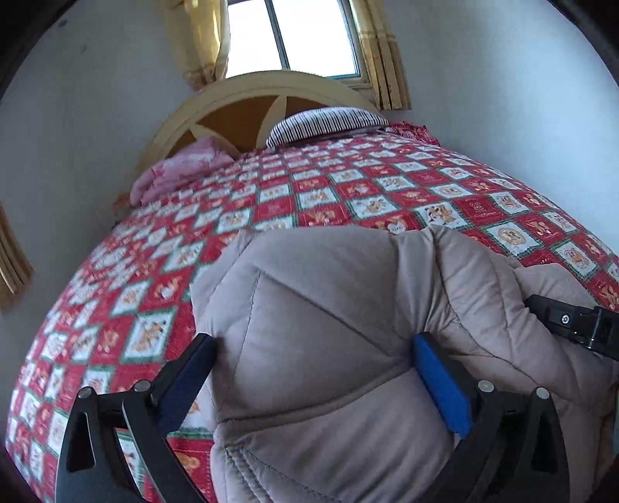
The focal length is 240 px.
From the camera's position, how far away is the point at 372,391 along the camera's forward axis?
8.7cm

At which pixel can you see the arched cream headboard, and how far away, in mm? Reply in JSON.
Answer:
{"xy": [247, 101], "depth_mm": 1151}

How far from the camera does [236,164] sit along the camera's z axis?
1.057 metres

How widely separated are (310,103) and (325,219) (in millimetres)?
1217

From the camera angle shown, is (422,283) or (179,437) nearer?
(422,283)

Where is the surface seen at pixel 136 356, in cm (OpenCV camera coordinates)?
(-23.1, 11.8, 23.6)

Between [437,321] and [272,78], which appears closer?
[437,321]

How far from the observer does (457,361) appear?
7.3 cm

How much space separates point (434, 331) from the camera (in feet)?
0.332

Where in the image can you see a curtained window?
(293, 35)

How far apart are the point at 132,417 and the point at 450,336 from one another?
0.129m

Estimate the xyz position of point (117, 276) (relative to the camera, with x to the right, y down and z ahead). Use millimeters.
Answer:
(-464, 23, 432)

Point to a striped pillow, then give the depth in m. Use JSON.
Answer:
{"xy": [325, 120], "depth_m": 1.019}

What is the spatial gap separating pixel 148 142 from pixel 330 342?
1831 millimetres

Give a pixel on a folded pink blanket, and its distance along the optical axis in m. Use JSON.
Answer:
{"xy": [178, 170], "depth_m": 0.958}

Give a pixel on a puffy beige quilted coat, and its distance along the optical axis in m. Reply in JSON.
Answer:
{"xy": [332, 321], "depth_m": 0.099}

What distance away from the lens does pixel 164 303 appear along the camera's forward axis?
12.34 inches

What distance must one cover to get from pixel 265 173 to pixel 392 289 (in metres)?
0.772

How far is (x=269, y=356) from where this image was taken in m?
0.091

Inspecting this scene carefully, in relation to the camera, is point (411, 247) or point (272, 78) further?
point (272, 78)

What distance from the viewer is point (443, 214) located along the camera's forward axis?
0.348 metres

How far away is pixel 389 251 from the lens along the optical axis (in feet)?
0.371
